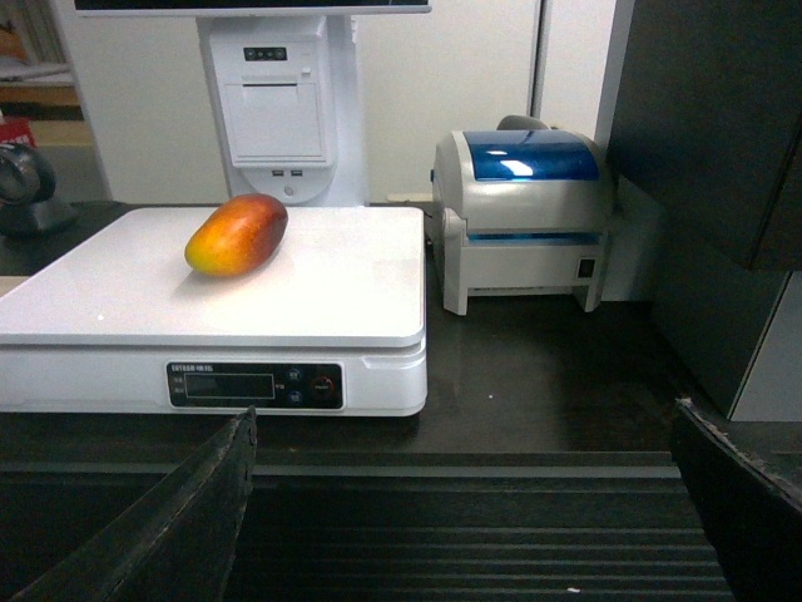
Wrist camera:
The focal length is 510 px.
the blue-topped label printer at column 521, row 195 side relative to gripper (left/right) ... right
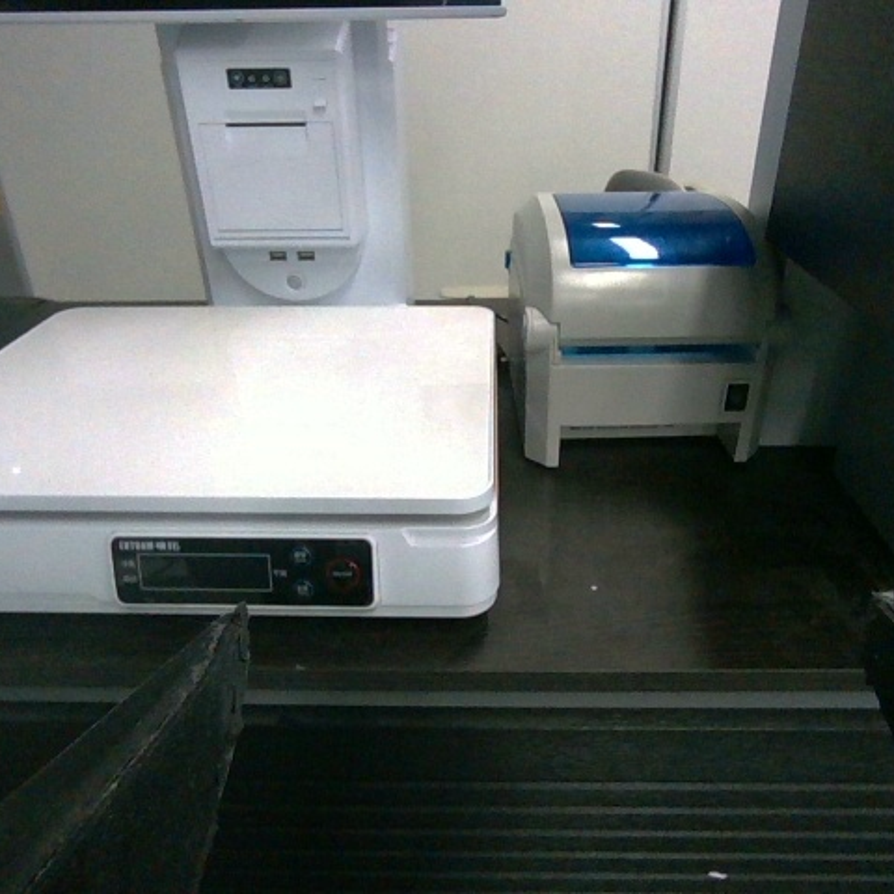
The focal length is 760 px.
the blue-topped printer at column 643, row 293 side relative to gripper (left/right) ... right
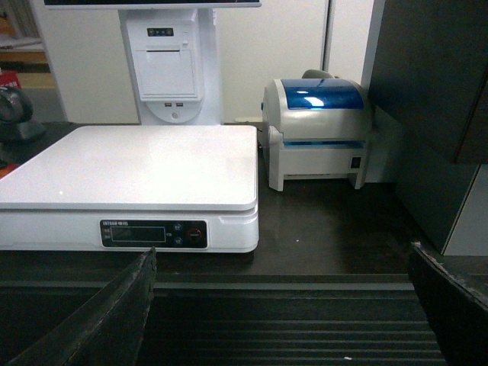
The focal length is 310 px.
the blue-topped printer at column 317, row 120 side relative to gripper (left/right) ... right
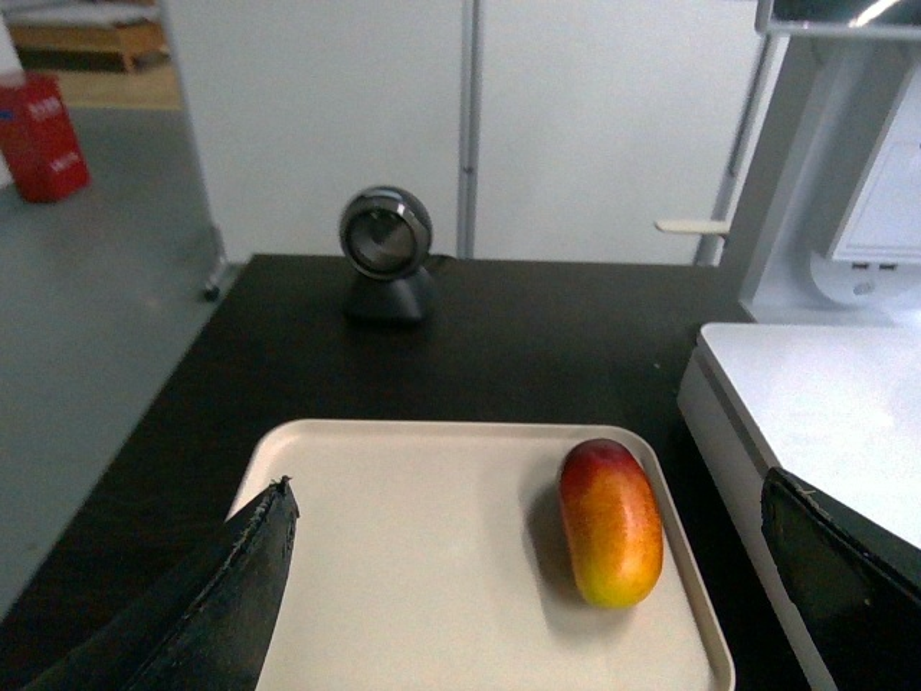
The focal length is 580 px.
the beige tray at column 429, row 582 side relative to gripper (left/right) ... left
